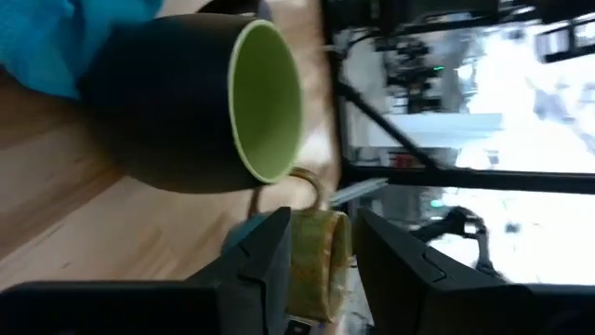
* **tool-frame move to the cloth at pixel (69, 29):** Left 12.2 cm, up 7.0 cm, forward 6.2 cm.
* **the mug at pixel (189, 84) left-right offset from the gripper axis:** Left 6.0 cm.
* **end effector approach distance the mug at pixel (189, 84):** 4.4 cm.
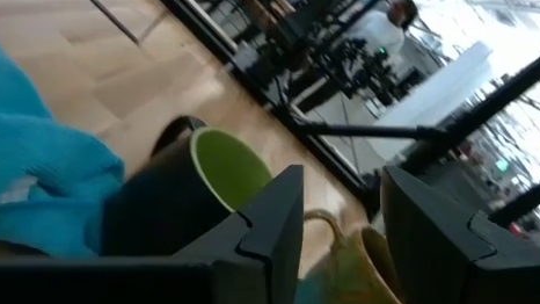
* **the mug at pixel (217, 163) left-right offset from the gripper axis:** Left 8.8 cm.
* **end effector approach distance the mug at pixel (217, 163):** 17.1 cm.
